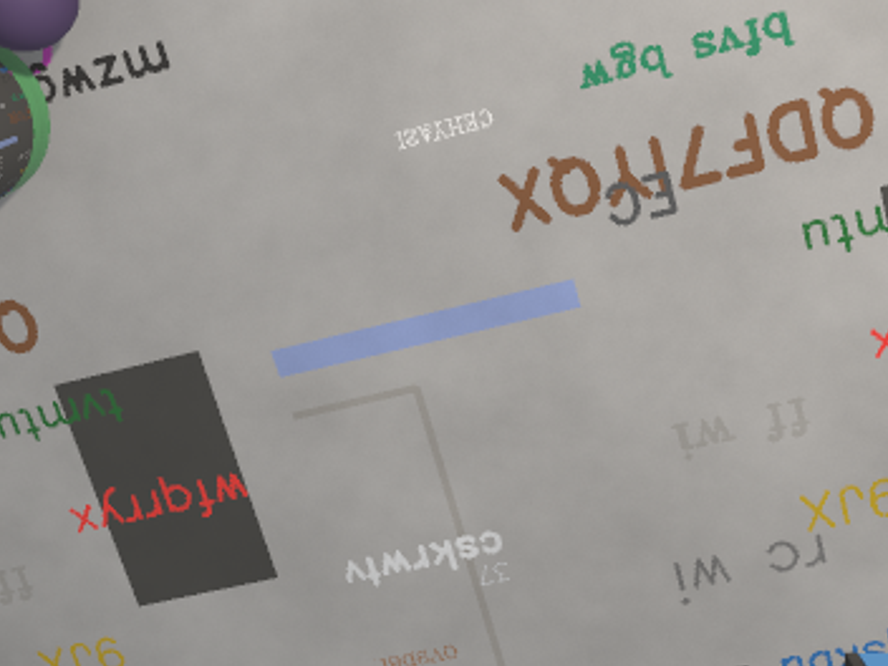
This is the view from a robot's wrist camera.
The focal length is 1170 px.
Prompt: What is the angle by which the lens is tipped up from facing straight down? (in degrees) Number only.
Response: 21

